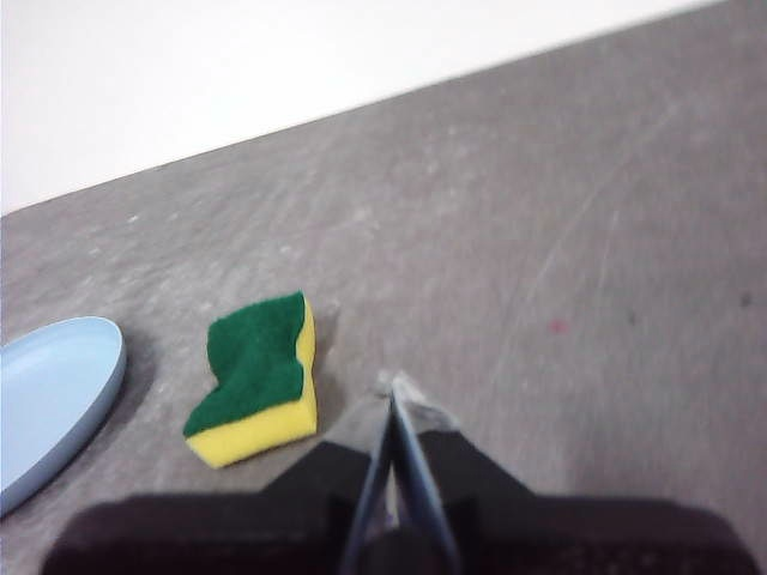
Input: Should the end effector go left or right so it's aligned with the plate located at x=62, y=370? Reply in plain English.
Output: Left!
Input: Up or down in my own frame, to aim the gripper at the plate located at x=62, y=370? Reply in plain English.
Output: Go down.
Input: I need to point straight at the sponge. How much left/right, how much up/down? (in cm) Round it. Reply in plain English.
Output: Just 7 cm left and 9 cm down.
